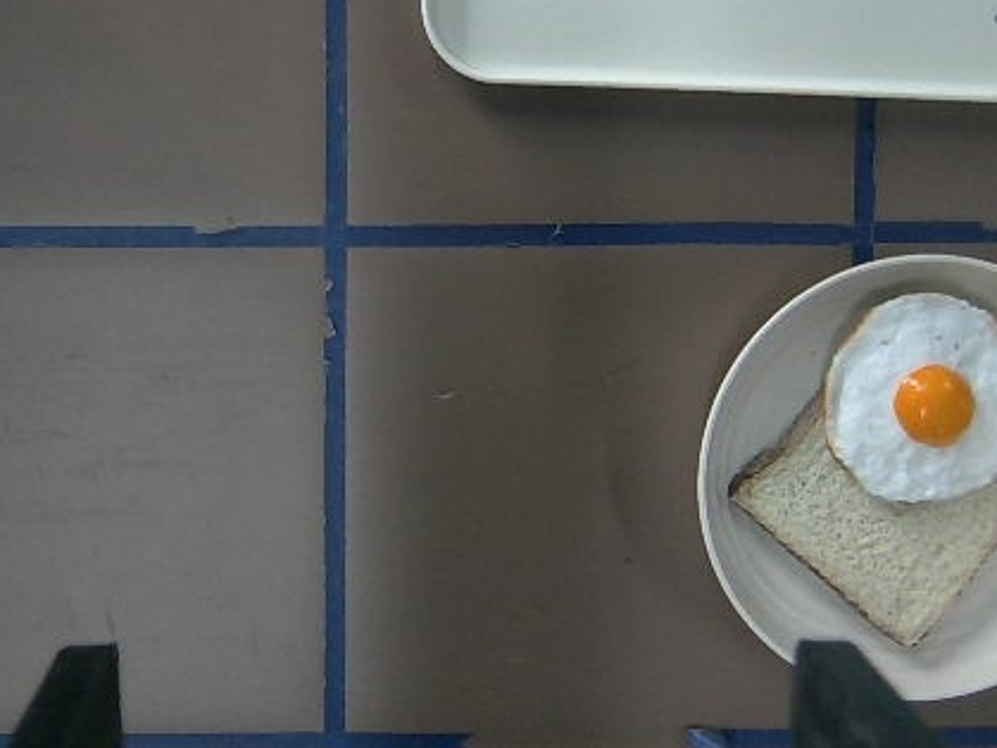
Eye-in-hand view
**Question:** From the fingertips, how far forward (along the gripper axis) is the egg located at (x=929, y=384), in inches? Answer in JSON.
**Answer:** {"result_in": 12.6}

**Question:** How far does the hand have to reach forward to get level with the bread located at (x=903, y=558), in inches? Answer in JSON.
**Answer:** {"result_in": 12.8}

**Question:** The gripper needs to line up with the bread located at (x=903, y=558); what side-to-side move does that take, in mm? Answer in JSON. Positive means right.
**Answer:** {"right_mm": 228}

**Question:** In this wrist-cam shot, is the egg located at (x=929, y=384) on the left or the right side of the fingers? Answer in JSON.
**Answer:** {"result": "right"}

